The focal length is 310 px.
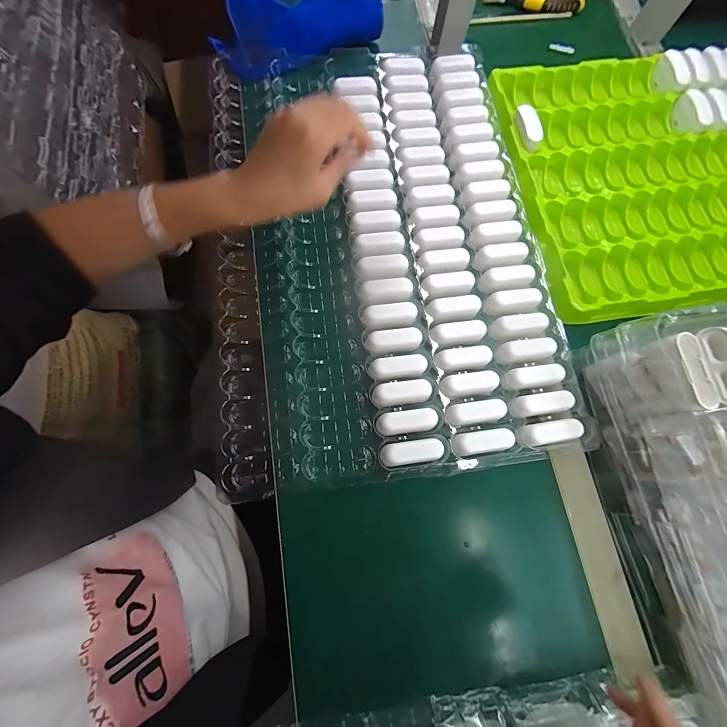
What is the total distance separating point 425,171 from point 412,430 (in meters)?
0.330

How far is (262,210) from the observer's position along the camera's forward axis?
11.26 inches

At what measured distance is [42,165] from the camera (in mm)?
502

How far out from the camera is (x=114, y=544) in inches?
9.31

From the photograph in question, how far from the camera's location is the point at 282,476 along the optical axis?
1.070ft

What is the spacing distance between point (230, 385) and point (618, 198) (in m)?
0.546

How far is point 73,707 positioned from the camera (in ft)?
0.546

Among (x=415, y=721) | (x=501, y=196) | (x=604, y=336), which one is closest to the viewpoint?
(x=415, y=721)

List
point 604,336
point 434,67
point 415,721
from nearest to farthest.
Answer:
point 415,721 → point 604,336 → point 434,67

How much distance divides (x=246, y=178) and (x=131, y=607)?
0.342m

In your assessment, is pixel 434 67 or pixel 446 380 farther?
pixel 434 67

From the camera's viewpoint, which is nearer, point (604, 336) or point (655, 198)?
point (604, 336)

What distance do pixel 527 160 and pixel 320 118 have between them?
12.49 inches

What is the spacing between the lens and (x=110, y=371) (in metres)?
0.731

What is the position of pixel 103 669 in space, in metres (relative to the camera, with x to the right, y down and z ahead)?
(-0.163, 0.191, 0.196)

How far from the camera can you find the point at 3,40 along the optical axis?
465 millimetres

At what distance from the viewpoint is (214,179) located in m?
0.275

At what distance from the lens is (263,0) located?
0.480 m

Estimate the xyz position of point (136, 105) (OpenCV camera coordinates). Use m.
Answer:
(-0.558, -0.634, 0.770)

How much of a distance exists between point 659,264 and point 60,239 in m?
0.649

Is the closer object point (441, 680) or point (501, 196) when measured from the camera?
point (441, 680)

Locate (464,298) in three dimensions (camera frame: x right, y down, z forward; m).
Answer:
(0.118, -0.075, 0.364)

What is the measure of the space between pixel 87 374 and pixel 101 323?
0.566ft
